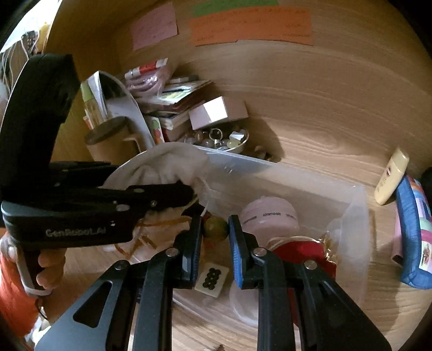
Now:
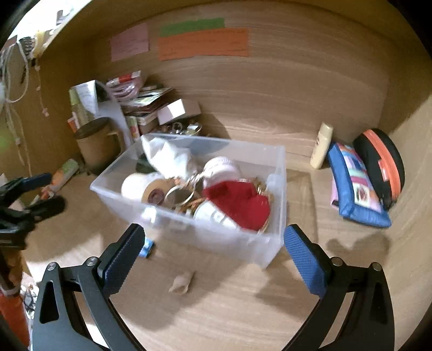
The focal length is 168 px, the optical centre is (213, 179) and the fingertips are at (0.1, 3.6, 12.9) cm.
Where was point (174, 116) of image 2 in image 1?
[212, 120]
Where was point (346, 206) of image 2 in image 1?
[410, 274]
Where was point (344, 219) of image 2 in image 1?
[403, 284]
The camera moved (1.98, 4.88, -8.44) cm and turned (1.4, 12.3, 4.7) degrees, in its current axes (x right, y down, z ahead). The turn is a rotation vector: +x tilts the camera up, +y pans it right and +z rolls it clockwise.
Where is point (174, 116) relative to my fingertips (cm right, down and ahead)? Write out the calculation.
Same point in image 1: (212, 120)
Lens distortion: small
With the camera's turn undone = (212, 120) rotated by (-1.4, -12.3, -4.7) degrees = (171, 125)
Shift in y = 125 - 116 = 9 px, too small to triangulate
Estimated depth ≈ 31.9 cm
Right of the camera ≈ -8.1 cm
Down from the camera ≈ -12.8 cm
Offset = (right, down, depth) - fingertips = (-8.1, -12.8, 31.9) - (0.1, 3.6, 12.9) = (-8.2, -16.4, 19.0) cm
Between the fingers? no
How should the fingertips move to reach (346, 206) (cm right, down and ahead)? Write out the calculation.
Same point in image 1: (410, 274)
Lens distortion: too large to triangulate
Estimated depth ≈ 17.9 cm
Right of the camera ≈ 18.8 cm
Down from the camera ≈ 3.9 cm
Offset = (right, down, depth) - fingertips = (18.8, 3.9, 17.9) - (0.1, 3.6, 12.9) = (18.7, 0.3, 5.0) cm
Between the fingers? no
